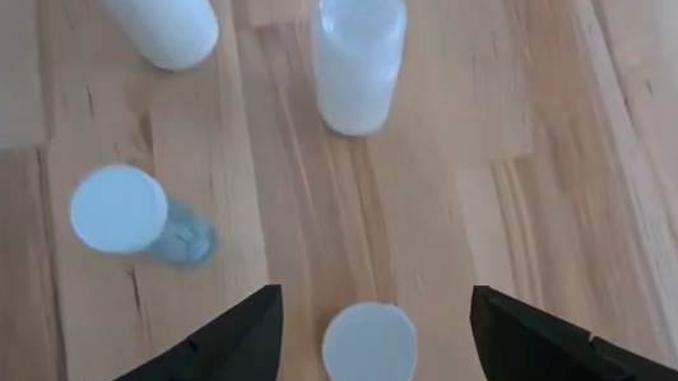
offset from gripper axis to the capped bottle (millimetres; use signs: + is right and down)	(-3, +14)
